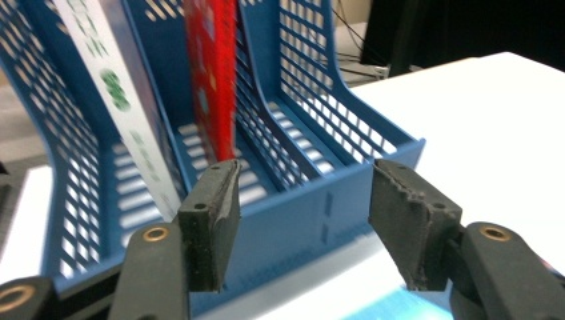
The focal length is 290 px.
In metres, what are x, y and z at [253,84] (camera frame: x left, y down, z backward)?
(0.026, -0.069, -0.264)

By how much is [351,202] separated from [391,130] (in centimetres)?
7.2

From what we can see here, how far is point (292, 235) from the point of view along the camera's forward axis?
0.202 metres

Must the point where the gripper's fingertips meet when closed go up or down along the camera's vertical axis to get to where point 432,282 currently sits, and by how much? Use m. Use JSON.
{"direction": "down", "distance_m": 0.024}

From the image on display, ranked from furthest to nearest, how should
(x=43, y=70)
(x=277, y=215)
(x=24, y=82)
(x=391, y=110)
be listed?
1. (x=391, y=110)
2. (x=43, y=70)
3. (x=24, y=82)
4. (x=277, y=215)

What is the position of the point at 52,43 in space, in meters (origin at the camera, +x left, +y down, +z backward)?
(0.225, -0.115, -0.281)

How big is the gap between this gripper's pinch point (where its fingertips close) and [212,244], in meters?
0.053

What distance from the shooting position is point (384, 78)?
1.635 metres

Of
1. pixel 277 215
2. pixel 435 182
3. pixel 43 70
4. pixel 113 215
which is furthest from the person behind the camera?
pixel 435 182

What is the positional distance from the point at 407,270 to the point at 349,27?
1785mm

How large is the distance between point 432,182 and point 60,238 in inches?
12.84

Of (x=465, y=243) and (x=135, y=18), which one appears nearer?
(x=465, y=243)

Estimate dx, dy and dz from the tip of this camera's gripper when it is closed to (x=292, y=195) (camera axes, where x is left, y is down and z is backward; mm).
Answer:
(3, 14, -62)

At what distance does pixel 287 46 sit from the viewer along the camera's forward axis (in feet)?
1.163

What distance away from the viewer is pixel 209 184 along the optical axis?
0.081 metres

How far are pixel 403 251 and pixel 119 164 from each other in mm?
340

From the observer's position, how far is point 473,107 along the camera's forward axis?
418 millimetres

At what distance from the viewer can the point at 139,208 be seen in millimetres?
288

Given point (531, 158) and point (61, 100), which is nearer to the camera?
point (61, 100)

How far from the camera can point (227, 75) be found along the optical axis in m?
0.195

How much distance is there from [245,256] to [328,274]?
80mm

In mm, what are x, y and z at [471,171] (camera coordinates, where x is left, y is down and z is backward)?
(-211, 12, -320)

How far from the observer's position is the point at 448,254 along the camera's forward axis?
69 mm

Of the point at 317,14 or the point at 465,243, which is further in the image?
the point at 317,14

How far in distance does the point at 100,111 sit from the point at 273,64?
0.735 feet

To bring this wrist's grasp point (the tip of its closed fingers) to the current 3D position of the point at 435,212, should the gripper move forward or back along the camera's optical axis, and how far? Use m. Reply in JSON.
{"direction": "back", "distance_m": 0.046}

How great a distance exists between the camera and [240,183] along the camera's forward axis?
30.7 centimetres
